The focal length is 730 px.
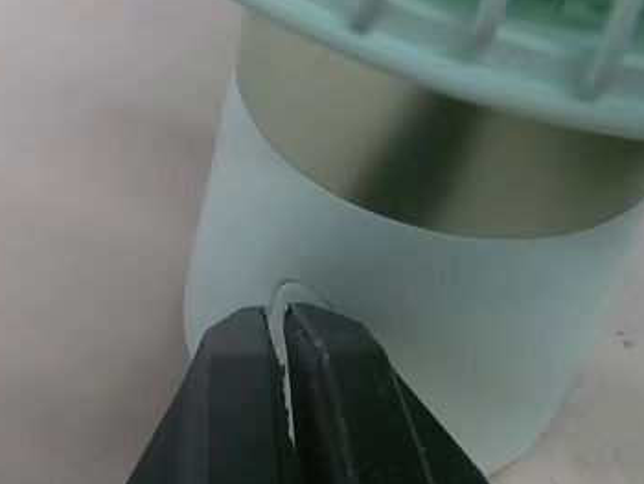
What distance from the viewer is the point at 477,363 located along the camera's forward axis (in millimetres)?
115

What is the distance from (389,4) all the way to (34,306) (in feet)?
0.330

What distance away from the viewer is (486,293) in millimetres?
107

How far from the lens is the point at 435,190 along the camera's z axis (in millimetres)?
96

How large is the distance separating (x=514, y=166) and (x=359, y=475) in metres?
0.047

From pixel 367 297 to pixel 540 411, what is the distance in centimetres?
4.9

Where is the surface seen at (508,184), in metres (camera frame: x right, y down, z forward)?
(0.023, -0.007, 0.095)

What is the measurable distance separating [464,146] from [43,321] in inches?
3.69

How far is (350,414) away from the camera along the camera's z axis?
68 millimetres

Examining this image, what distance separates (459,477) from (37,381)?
0.311 feet

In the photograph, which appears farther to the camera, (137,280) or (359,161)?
(137,280)

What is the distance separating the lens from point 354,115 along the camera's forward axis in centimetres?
9.4

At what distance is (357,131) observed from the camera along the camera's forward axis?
9.4 cm

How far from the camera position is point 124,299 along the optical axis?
150mm

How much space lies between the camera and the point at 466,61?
7.5cm

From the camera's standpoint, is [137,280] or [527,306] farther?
[137,280]

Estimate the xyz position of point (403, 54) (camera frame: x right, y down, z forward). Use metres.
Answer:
(0.008, -0.019, 0.075)

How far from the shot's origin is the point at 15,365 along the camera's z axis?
0.134 meters

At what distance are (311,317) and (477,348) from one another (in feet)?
0.106

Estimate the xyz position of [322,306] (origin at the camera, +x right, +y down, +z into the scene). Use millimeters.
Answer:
(0, 10, 107)
